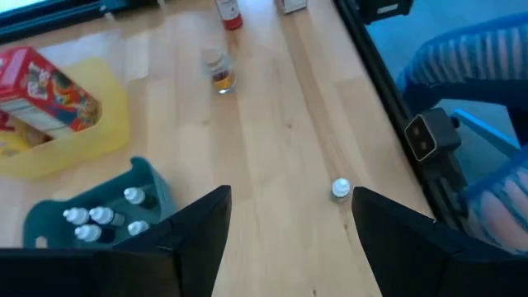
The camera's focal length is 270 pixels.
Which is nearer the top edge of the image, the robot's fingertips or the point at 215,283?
the robot's fingertips
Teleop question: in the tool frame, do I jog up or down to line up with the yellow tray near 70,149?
down
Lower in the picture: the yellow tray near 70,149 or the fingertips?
the fingertips
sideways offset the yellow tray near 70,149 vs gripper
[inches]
left: 10.6 inches
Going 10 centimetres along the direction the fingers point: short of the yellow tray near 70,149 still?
yep
